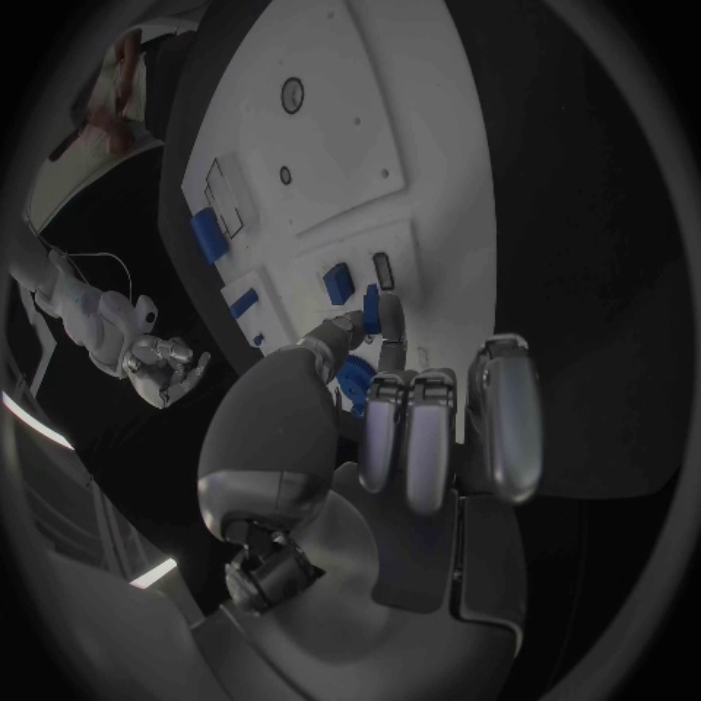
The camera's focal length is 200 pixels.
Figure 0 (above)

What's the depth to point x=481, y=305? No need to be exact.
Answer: About 12 centimeters
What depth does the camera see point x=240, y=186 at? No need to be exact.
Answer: About 15 centimeters
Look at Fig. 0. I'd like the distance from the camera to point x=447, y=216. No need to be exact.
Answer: About 10 centimeters
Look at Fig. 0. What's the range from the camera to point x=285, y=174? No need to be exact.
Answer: About 13 centimeters
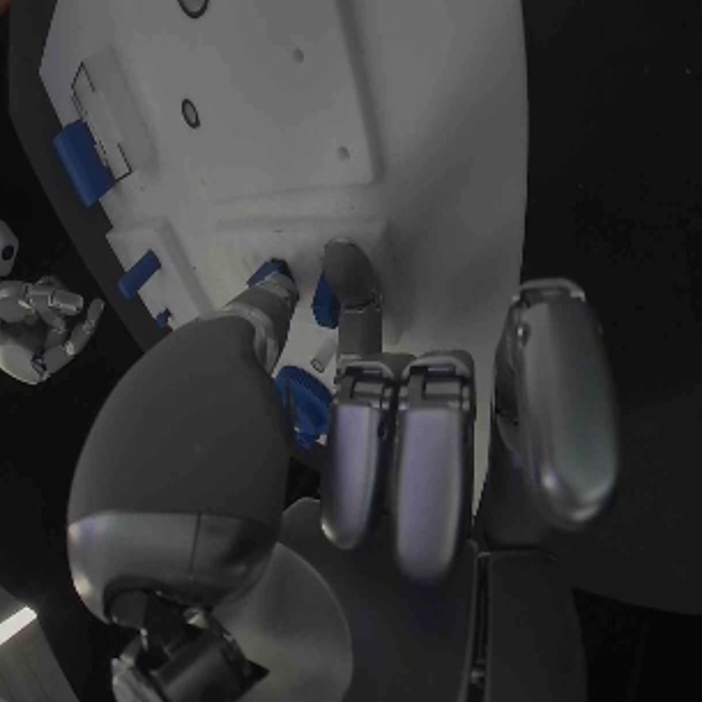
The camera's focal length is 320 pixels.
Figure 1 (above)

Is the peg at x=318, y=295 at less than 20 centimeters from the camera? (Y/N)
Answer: Y
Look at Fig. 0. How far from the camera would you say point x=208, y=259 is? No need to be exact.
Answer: About 22 centimeters
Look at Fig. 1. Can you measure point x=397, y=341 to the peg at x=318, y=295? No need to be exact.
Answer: About 4 centimeters
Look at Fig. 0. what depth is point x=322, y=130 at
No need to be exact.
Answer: About 10 centimeters
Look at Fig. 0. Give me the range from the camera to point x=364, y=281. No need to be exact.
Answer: About 15 centimeters
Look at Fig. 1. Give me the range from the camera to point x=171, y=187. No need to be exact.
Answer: About 17 centimeters
